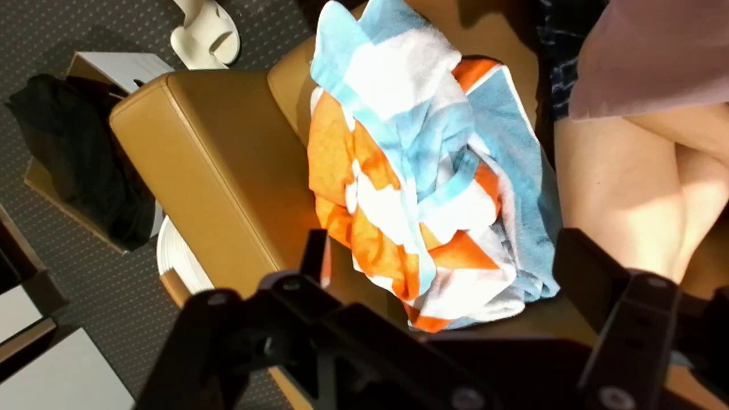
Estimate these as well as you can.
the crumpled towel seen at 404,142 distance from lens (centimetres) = 55.4
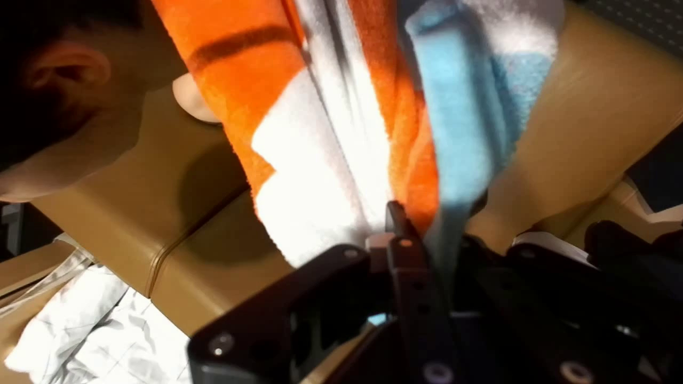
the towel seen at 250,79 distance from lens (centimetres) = 16.0
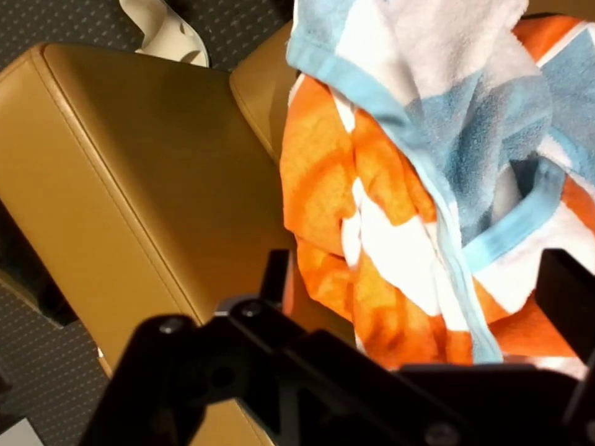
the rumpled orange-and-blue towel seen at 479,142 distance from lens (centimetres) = 35.0
